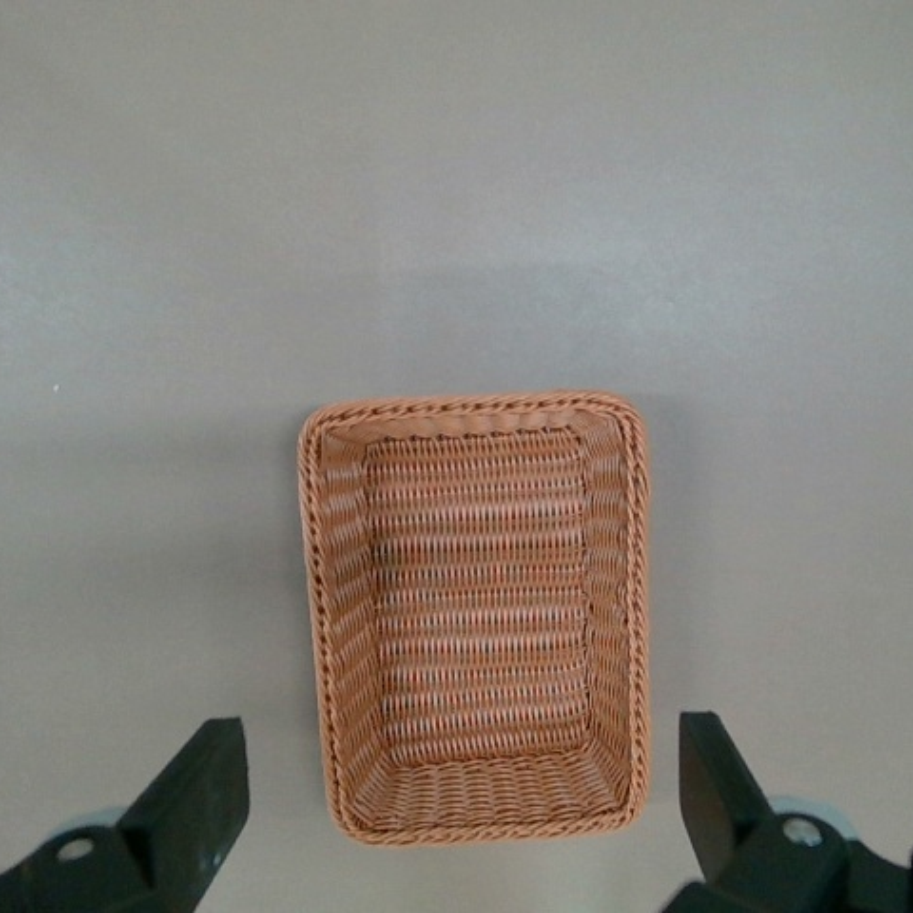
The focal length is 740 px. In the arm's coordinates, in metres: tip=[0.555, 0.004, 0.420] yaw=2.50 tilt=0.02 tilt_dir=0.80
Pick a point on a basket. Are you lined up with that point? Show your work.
Basket: pixel (480, 609)
Where the gripper would land: (494, 464)
Error right in the picture: about -0.013 m
Error up in the picture: about -0.117 m
Picture right, in the arm's axes = (cos(yaw), sin(yaw)) = (cos(2.50), sin(2.50)) = (-0.801, 0.598)
Picture up, in the arm's axes = (-sin(yaw), cos(yaw)) = (-0.598, -0.801)
Move = error right * picture right + error up * picture up = -0.013 * (-0.801, 0.598) + (-0.117) * (-0.598, -0.801) = (0.080, 0.086) m
New position = tip + move = (0.555, 0.004) + (0.080, 0.086) = (0.635, 0.090) m
Distance to move = sqrt(0.080^2 + 0.086^2) = 0.117 m
Lined up (within 0.02 m)? 0.117 >= 0.02, so no
